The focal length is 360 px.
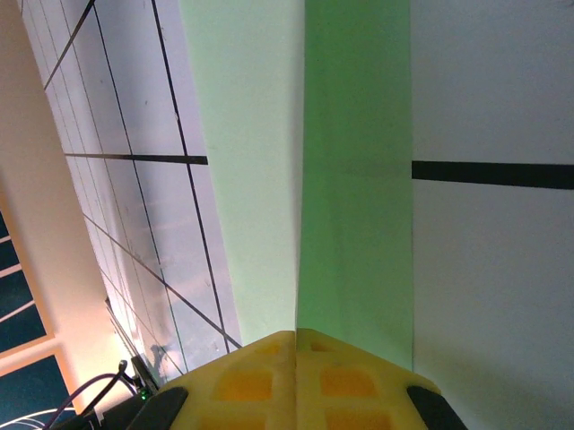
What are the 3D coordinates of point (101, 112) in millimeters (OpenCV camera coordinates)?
(-152, -88, 289)

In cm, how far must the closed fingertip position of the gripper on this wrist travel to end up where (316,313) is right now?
2.0

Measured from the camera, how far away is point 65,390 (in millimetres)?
702

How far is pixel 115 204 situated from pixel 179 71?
241 mm

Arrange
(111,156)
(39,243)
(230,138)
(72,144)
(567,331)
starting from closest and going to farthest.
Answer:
(567,331), (230,138), (111,156), (72,144), (39,243)

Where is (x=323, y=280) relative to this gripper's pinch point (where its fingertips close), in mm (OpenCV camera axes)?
(9, -16, 15)

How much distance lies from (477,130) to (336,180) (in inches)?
1.47

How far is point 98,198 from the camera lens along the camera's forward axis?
42.7 centimetres

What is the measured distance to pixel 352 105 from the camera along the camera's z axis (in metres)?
0.08

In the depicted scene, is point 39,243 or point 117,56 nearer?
point 117,56

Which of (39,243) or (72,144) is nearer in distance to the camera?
(72,144)

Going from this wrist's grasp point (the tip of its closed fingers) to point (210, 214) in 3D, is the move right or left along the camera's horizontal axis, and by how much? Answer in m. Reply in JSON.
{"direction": "left", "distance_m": 0.039}

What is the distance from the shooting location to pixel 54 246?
2.111 ft

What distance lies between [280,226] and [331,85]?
0.05 metres

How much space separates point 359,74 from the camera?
0.261 ft

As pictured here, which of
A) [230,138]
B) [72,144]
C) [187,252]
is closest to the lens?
[230,138]

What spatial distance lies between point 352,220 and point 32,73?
697 millimetres

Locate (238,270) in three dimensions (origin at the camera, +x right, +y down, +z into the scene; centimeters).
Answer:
(-2.2, 2.3, 16.1)

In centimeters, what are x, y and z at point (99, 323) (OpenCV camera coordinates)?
(-38.2, 21.4, 71.5)

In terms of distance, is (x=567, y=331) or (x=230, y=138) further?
(x=230, y=138)

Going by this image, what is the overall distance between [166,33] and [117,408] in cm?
48.3

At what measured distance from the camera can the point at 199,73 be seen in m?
0.14

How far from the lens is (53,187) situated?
625 mm

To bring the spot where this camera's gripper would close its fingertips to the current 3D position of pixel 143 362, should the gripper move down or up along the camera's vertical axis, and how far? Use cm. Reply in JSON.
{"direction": "down", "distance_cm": 18.0}

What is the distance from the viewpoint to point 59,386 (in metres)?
0.69

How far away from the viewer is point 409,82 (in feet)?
0.23
